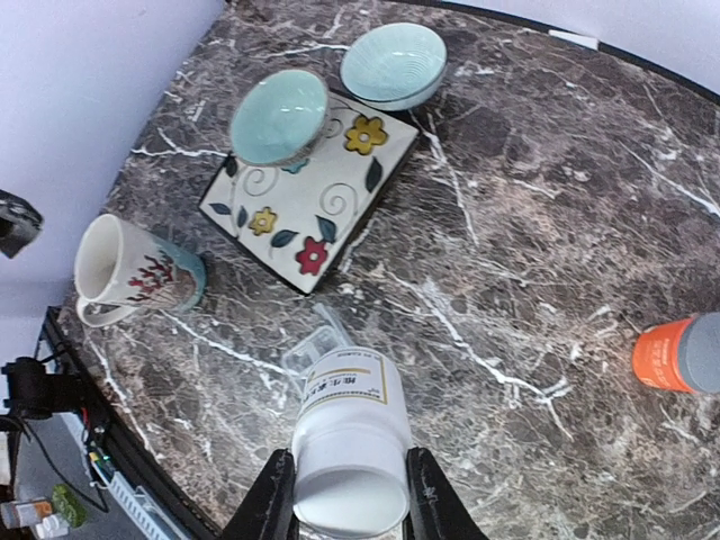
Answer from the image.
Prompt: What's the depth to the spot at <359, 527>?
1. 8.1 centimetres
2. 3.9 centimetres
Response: 1.

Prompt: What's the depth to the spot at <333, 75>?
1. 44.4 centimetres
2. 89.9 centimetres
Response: 1.

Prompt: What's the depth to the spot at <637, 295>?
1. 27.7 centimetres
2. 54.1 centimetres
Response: 1.

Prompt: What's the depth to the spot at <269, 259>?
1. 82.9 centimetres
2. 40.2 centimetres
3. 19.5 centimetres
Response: 2.

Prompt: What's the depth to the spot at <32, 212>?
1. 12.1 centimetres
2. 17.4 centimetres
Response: 1.

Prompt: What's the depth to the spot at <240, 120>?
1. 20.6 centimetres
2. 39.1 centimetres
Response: 2.

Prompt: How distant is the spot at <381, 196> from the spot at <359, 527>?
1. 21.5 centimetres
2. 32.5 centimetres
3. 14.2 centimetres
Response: 2.

